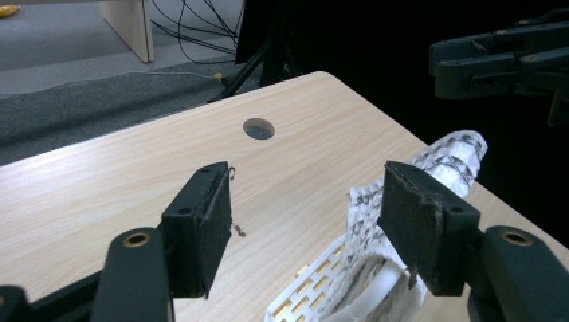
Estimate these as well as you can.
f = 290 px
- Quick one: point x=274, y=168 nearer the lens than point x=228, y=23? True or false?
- True
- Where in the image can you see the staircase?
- I can't spot any staircase.
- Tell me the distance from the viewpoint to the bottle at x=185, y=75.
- I can't find the bottle in this picture.
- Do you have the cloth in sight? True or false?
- True
